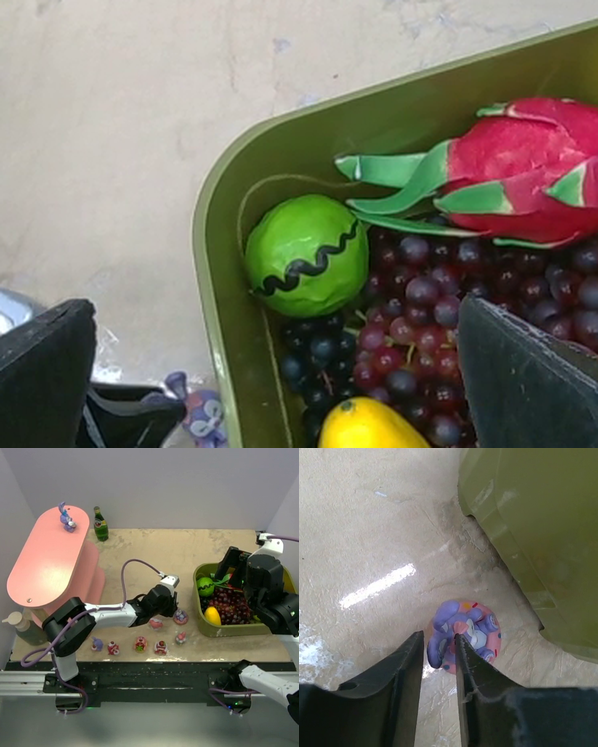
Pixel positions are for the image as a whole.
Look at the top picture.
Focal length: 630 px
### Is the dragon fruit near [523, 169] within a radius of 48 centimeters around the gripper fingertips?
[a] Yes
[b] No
a

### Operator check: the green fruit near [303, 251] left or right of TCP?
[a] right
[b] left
a

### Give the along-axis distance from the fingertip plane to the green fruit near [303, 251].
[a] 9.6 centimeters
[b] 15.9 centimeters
b

